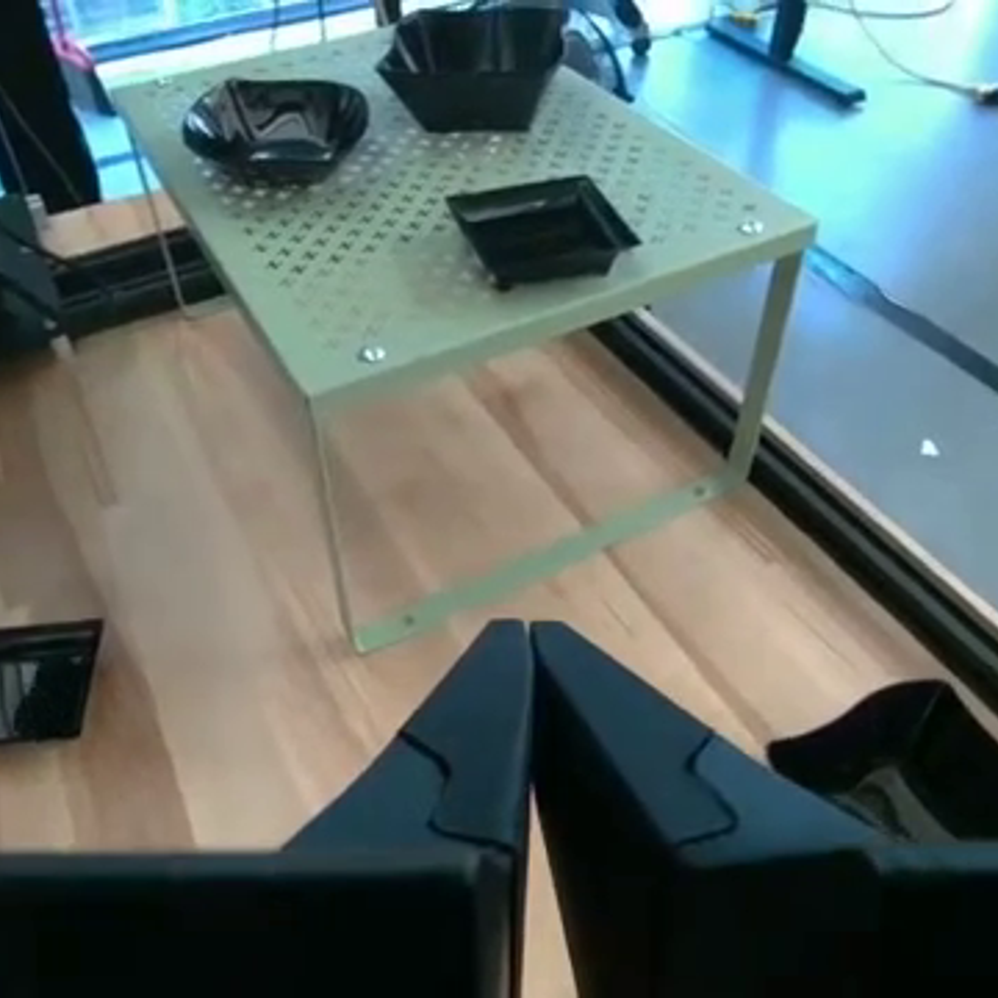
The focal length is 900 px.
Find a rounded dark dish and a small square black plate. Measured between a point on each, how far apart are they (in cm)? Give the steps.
Rounded dark dish: at (273, 128), depth ≈ 40.7 cm
Small square black plate: at (20, 702), depth ≈ 39.5 cm
Offset across the image ≈ 28.0 cm
Depth offset = 40.7 − 39.5 = 1.2 cm
Total distance = √(offset across the image² + depth offset²) = √(28.0² + 1.2²) = 28.0 cm
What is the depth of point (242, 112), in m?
0.42
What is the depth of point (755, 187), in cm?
39.2
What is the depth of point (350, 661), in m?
0.41
